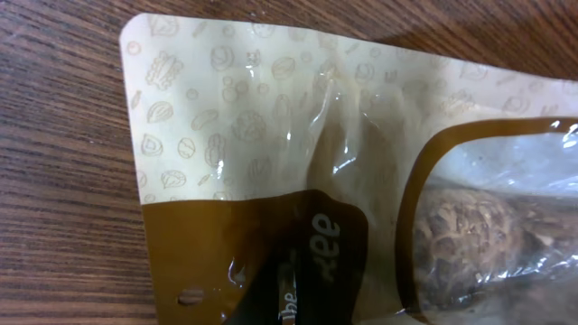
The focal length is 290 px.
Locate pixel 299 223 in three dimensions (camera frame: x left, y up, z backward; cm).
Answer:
(-0.3, -1.9, -9.2)

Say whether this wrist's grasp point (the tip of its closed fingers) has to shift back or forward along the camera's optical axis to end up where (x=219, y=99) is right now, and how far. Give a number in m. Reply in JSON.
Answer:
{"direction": "back", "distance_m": 0.024}

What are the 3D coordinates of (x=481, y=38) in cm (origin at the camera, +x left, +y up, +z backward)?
(-6.2, 4.0, -9.3)

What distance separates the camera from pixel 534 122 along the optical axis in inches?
4.60

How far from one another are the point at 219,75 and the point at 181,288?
6.4 cm

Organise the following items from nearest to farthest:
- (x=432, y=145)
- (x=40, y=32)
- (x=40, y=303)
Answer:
1. (x=40, y=32)
2. (x=40, y=303)
3. (x=432, y=145)

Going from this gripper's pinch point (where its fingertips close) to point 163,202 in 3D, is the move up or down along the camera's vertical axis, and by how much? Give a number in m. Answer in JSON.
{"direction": "up", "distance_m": 0.023}

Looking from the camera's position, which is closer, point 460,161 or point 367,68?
point 367,68

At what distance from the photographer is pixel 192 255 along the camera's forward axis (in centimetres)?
8.5

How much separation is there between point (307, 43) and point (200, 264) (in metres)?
0.07

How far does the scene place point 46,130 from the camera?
0.06 metres

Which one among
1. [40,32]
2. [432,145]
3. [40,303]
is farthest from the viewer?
[432,145]

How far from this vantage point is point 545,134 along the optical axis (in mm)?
122

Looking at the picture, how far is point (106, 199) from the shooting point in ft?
0.23

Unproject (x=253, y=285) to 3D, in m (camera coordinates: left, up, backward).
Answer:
(0.009, -0.029, -0.070)

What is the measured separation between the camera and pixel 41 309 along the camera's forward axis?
77mm

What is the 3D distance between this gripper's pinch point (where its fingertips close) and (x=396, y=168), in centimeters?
4.9

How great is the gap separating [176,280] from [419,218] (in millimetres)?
88

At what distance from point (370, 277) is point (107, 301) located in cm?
8.8

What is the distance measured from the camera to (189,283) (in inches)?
3.47

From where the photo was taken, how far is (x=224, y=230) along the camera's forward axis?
8.5 cm

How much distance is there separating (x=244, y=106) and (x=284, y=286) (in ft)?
0.16

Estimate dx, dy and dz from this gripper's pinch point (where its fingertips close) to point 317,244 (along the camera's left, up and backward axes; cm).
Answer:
(-1.0, 0.7, -0.1)

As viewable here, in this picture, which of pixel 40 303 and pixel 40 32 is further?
pixel 40 303

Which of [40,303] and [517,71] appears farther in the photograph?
[517,71]

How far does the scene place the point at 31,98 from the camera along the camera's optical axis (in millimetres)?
59
